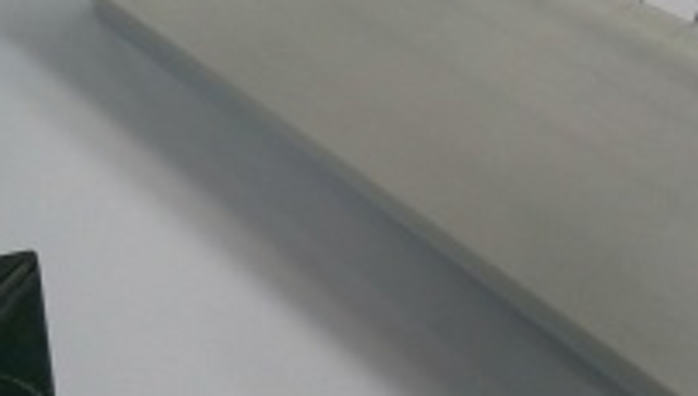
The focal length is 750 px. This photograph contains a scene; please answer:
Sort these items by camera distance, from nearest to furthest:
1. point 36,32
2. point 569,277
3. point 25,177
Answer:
point 569,277, point 25,177, point 36,32

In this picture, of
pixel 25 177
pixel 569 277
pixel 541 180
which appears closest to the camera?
pixel 569 277

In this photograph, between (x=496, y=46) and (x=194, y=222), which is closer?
(x=194, y=222)

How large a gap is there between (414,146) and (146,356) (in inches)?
4.73

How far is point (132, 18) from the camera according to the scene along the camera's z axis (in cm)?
33.9

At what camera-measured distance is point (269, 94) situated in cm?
29.9

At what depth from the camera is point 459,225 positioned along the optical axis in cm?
25.2

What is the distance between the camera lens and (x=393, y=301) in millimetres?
252

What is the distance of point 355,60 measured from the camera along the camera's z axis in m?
0.310

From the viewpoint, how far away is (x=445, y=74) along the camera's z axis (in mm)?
302

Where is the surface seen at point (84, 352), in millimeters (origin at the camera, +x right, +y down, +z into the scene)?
(-89, 52, 246)

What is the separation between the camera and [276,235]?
0.893 ft

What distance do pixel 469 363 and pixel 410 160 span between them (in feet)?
0.252

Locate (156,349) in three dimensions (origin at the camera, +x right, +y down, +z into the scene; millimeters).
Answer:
(-64, 50, 244)

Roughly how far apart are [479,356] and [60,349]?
140 mm

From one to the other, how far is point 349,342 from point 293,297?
26 millimetres

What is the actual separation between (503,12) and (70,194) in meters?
0.195

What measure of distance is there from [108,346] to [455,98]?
157 mm

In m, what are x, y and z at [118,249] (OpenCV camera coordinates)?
(-0.085, 0.019, 0.273)

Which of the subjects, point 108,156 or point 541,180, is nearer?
point 541,180

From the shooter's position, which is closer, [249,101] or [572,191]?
[572,191]

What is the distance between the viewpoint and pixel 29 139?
1.025 feet

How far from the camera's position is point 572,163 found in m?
0.267
